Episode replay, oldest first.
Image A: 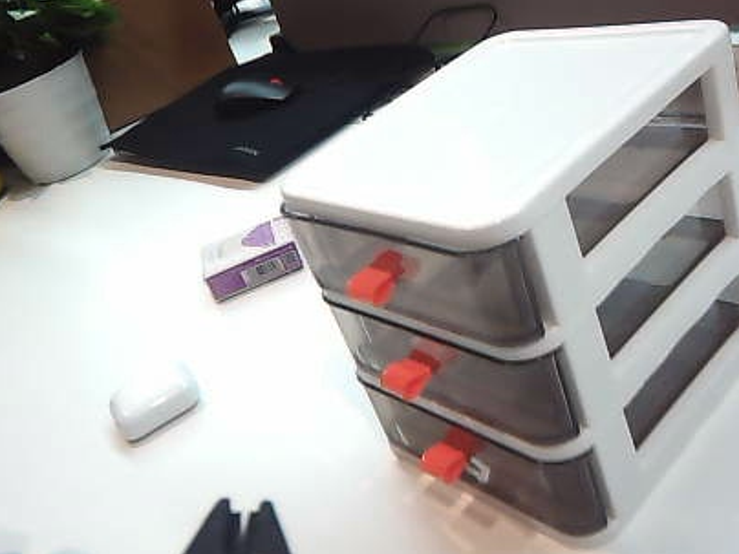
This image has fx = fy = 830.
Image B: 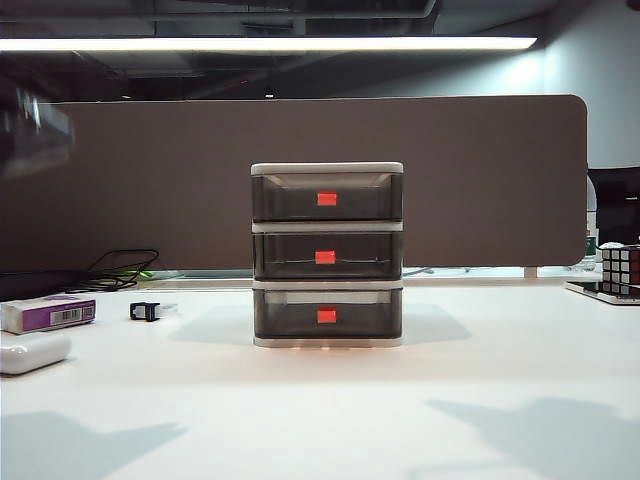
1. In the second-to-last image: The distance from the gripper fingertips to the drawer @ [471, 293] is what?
213 millimeters
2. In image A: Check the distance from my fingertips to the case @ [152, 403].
437 millimeters
